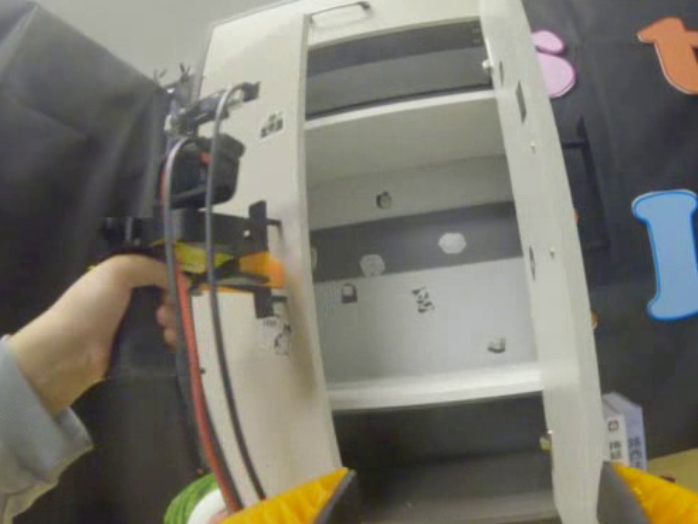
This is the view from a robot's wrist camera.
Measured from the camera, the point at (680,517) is 80 millimeters away.
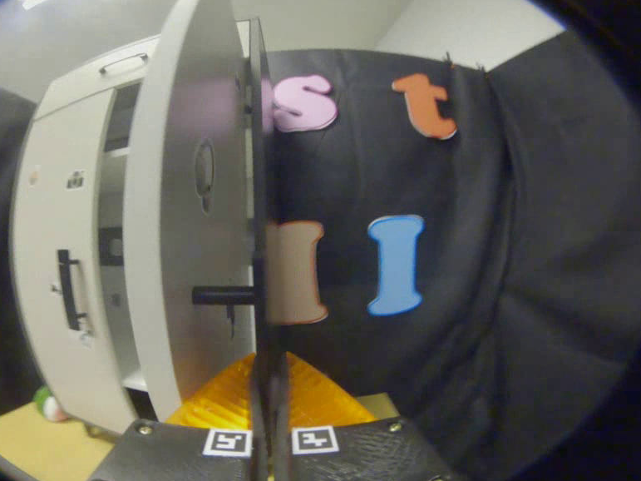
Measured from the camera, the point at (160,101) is 83 millimeters away.
